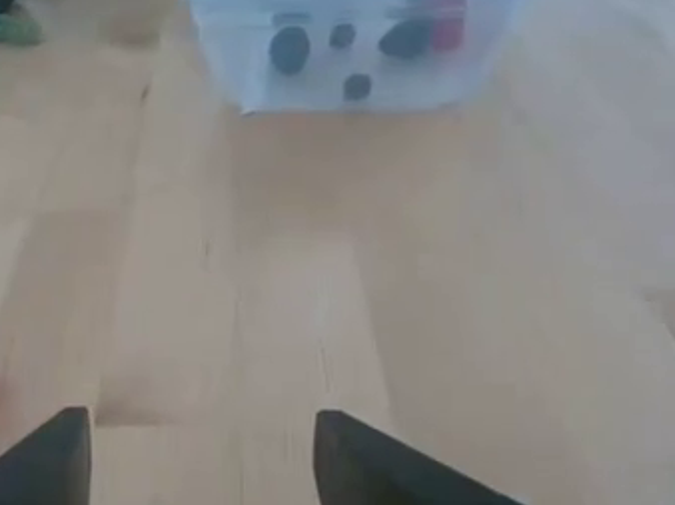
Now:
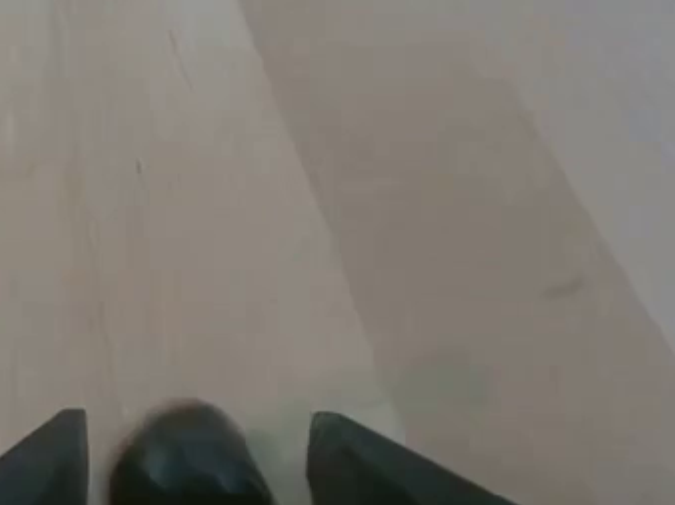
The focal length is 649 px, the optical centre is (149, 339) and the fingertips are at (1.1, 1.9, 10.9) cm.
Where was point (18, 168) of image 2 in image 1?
[198, 420]
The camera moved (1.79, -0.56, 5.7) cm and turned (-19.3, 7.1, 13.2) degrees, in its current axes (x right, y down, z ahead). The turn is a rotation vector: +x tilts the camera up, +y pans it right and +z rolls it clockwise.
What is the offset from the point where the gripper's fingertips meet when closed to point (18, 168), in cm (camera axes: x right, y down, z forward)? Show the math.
Match in image 1: (198, 420)
Lens distortion: small
With the camera's turn undone = (198, 420) rotated by (19.3, -7.1, -13.2) degrees = (109, 196)
Disparity in x = 109 - 18 = 91 px
Pixels from centre = 109 - 149 = -40 px
Depth = (focal length * move right - pixels from centre * move ahead) / disparity = (649 * 1.79 - (-40) * 5.7) / 91 = (1161.71 - (-228)) / 91 = 1389.71 / 91 = 15.3 cm
Right of the camera = (x - centre x) * depth / focal length = (18 - 149) * 15.3 / 649 = -3.1 cm
Down from the camera = (y - centre y) * depth / focal length = (168 - 339) * 15.3 / 649 = -4.0 cm
From the fingertips = (right, down, depth) - fingertips = (-3.1, -4.0, 15.3) - (1.1, 1.9, 10.9) = (-4.2, -5.9, 4.4) cm
If I closed now, would that point be between the fingertips? no
